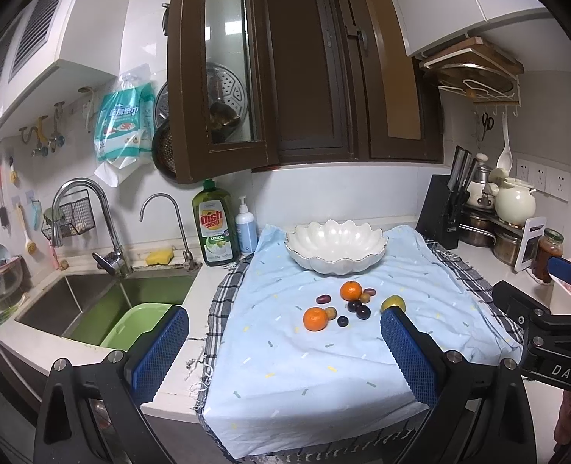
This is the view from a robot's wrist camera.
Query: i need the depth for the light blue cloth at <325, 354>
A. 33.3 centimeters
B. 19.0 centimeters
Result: A. 33.3 centimeters
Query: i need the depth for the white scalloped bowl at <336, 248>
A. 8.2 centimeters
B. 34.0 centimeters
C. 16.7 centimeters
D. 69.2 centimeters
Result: D. 69.2 centimeters
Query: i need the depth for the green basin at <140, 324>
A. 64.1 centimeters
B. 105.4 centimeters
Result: A. 64.1 centimeters
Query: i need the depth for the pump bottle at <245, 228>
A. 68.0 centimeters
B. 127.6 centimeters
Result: A. 68.0 centimeters
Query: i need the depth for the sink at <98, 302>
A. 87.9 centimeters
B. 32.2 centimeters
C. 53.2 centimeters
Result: C. 53.2 centimeters
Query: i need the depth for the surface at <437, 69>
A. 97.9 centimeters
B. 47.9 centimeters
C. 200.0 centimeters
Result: B. 47.9 centimeters
